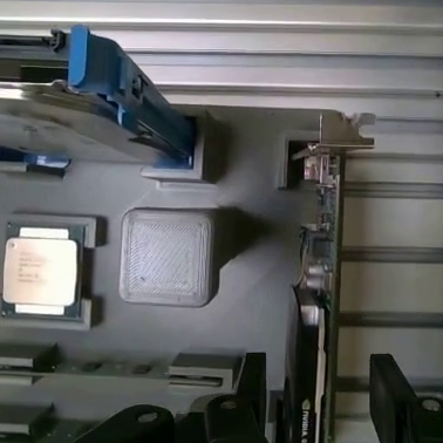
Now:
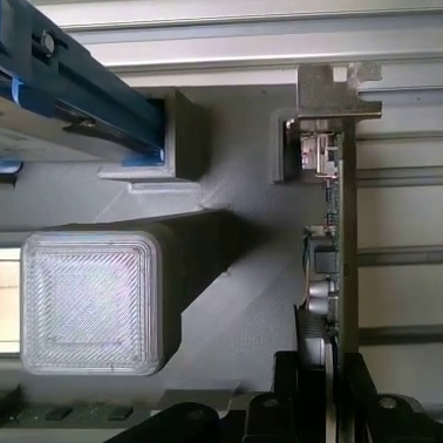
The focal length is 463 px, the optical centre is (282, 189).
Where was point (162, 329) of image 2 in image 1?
[211, 277]
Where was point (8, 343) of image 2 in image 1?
[53, 307]
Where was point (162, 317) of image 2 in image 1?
[212, 269]
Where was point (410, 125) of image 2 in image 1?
[392, 148]
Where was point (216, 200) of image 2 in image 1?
[229, 200]
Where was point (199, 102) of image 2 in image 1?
[220, 119]
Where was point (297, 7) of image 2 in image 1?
[305, 46]
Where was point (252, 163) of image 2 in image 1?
[261, 171]
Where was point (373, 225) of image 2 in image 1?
[356, 228]
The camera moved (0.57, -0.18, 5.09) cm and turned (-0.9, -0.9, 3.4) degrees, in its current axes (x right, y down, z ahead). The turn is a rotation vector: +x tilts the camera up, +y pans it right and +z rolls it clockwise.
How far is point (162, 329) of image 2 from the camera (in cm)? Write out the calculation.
In image 1: (211, 277)
Lens distortion: small
Corrected for the turn = (211, 277) rotated by (0.9, 0.9, -3.4) degrees = (224, 273)
Parallax in x = 224 - 162 = 62 px
Pixels from centre = 224 - 282 = -58 px
Depth = (focal length * move right - pixels from centre * move ahead) / parallax = (463 * 0.57 - (-58) * 5.09) / 62 = (263.91 - (-295.22)) / 62 = 559.13 / 62 = 9.0 cm
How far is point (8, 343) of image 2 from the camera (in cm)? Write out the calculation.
In image 1: (53, 307)
Lens distortion: small
Corrected for the turn = (53, 307) rotated by (0.9, 0.9, -3.4) degrees = (70, 311)
Parallax in x = 70 - 8 = 62 px
Pixels from centre = 70 - 282 = -212 px
Depth = (focal length * move right - pixels from centre * move ahead) / parallax = (463 * 0.57 - (-212) * 5.09) / 62 = (263.91 - (-1079.08)) / 62 = 1342.99 / 62 = 21.7 cm
